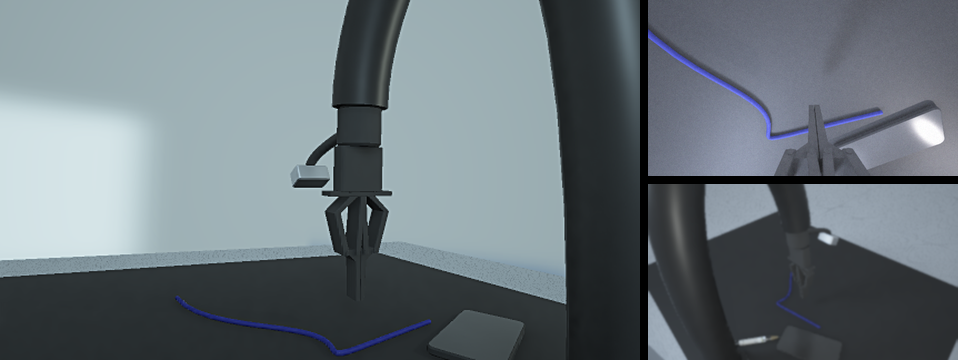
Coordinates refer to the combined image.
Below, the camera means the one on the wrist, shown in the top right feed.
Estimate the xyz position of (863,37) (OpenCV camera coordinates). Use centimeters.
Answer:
(6.3, -5.2, 16.5)

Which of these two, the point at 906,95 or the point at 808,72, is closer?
the point at 808,72

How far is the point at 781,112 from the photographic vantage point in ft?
0.676

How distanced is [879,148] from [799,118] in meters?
0.131

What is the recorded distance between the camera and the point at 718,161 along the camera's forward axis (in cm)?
24.4

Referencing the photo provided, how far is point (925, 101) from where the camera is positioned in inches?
8.19

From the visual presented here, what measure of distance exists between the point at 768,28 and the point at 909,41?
0.149 metres

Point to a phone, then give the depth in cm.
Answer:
[898,137], 22.6 cm

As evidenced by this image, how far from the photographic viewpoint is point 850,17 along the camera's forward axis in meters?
0.155

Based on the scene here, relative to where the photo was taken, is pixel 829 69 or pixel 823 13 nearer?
pixel 823 13

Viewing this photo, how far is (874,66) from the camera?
18.1 centimetres

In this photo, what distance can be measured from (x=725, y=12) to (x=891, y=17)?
0.525ft

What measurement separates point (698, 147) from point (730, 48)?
16.2 centimetres

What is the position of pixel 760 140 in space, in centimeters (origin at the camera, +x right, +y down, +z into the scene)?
(-6.1, 7.6, 22.8)

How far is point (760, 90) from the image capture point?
18.9 cm

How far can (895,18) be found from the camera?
0.517ft

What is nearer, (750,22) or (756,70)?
(750,22)

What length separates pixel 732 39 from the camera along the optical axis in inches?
6.28
